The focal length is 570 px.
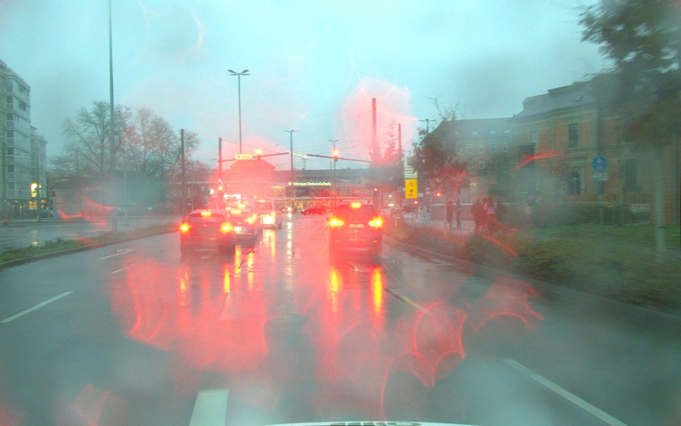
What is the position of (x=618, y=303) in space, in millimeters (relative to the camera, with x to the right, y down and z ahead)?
(4301, 1413, 9054)

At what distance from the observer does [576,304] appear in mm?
10692

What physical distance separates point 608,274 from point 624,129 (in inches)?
94.3

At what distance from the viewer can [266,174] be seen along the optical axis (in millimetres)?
51225

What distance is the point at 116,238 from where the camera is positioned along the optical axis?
1051 inches

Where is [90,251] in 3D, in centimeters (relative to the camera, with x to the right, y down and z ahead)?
(-908, 140, 2031)

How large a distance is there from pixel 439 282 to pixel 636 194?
1344 inches

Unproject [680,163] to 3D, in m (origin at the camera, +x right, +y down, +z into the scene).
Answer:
(16.76, -2.19, 28.72)

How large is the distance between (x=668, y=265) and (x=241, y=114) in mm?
44528

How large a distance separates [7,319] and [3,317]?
60 millimetres

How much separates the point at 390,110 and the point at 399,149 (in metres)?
1.75

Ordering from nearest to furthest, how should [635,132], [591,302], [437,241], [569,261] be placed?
[635,132], [591,302], [569,261], [437,241]

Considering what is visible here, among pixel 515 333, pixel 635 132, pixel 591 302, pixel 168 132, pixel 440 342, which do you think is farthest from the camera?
pixel 168 132

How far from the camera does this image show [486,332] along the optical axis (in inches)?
286

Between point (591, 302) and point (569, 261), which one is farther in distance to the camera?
point (569, 261)

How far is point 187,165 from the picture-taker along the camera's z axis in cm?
4995

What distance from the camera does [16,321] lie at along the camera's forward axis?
7.93 metres

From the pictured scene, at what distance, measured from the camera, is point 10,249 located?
1989 centimetres

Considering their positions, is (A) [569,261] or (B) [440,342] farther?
(B) [440,342]

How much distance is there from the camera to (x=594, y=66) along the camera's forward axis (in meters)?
9.99

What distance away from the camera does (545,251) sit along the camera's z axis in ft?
41.2

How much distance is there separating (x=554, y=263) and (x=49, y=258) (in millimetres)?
14287

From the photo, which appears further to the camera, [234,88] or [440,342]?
[234,88]
